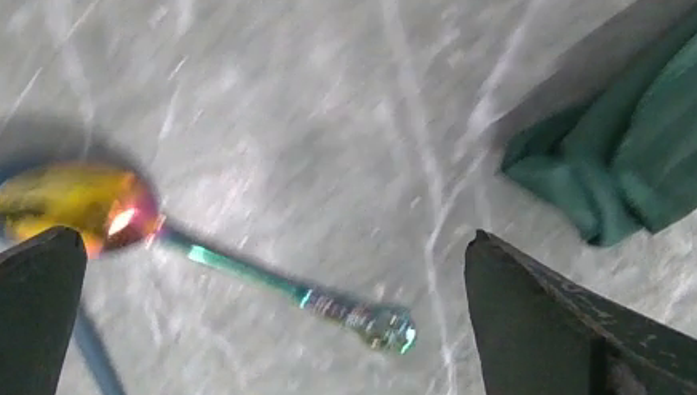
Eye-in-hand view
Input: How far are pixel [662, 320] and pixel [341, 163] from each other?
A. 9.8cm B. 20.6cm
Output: B
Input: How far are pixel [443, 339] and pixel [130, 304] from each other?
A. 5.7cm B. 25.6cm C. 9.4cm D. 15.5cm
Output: D
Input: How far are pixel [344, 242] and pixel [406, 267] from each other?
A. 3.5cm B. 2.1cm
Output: A
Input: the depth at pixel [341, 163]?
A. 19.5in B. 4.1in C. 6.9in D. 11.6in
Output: D
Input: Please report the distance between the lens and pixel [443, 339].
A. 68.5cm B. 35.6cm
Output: B
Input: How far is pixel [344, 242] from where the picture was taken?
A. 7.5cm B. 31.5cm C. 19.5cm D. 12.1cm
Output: B
